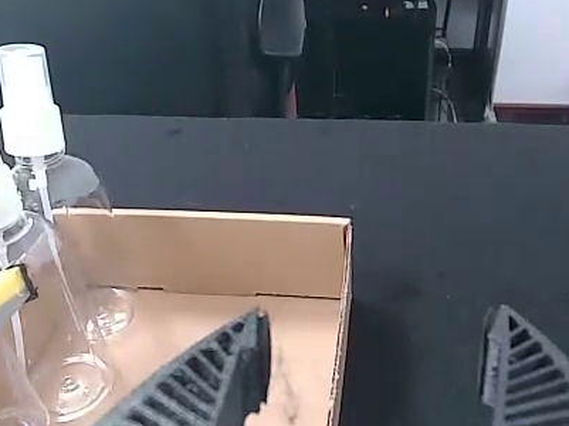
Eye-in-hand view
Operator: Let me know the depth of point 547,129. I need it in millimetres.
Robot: 409 mm
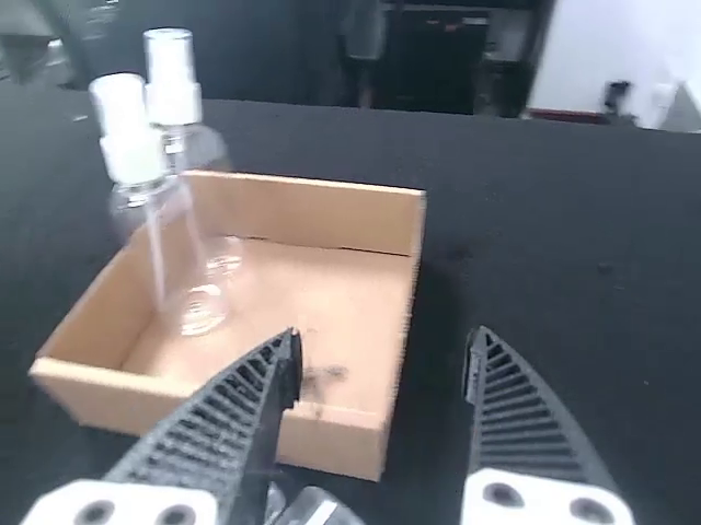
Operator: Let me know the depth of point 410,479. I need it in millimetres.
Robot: 220 mm
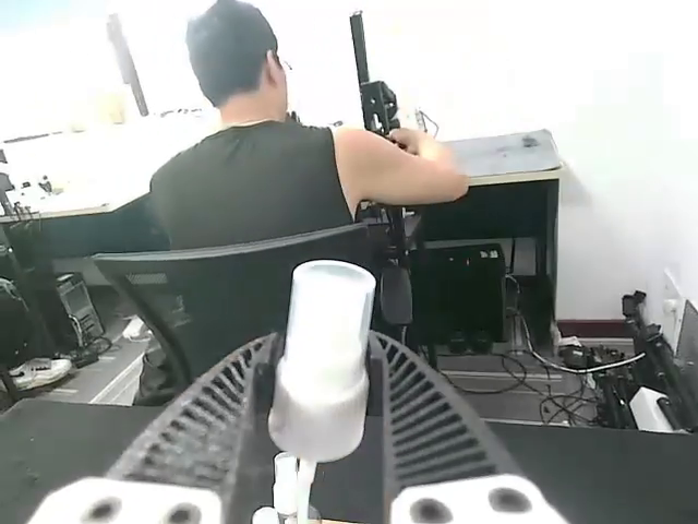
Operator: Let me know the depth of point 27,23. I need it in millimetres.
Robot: 2067 mm
